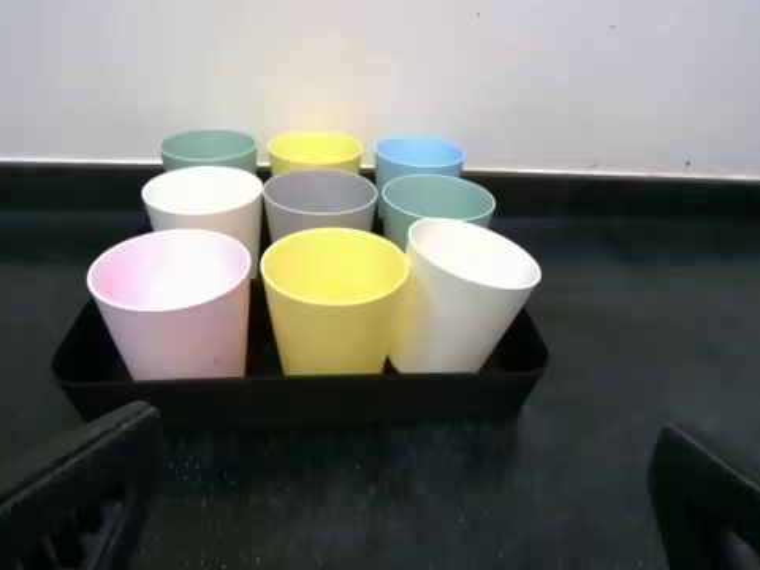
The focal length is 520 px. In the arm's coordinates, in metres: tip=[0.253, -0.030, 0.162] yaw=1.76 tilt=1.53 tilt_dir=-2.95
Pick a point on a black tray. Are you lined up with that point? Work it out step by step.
Black tray: pixel (300, 393)
Spot straight below the gripper: below the picture
Error right in the picture ~ -0.044 m
Error up in the picture ~ 0.132 m
Picture right, in the arm's axes = (cos(yaw), sin(yaw)) = (cos(1.76), sin(1.76)) = (-0.188, 0.982)
Picture up, in the arm's axes = (-sin(yaw), cos(yaw)) = (-0.982, -0.188)
Move = error right * picture right + error up * picture up = -0.044 * (-0.188, 0.982) + 0.132 * (-0.982, -0.188) = (-0.121, -0.068) m
Target = tip + move = (0.253, -0.030) + (-0.121, -0.068) = (0.132, -0.098) m
Length of the move = sqrt((-0.121)**2 + (-0.068)**2) = 0.139 m
Lined up (within 0.02 m)? 0.139 >= 0.02, so no
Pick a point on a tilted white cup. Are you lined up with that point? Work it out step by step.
Tilted white cup: pixel (463, 296)
Spot straight below the gripper: below the picture
Error right in the picture ~ 0.033 m
Error up in the picture ~ 0.152 m
Picture right, in the arm's axes = (cos(yaw), sin(yaw)) = (cos(1.76), sin(1.76)) = (-0.188, 0.982)
Picture up, in the arm's axes = (-sin(yaw), cos(yaw)) = (-0.982, -0.188)
Move = error right * picture right + error up * picture up = 0.033 * (-0.188, 0.982) + 0.152 * (-0.982, -0.188) = (-0.155, 0.004) m
Target = tip + move = (0.253, -0.030) + (-0.155, 0.004) = (0.098, -0.026) m
Length of the move = sqrt((-0.155)**2 + 0.004**2) = 0.155 m
Lined up (within 0.02 m)? 0.155 >= 0.02, so no
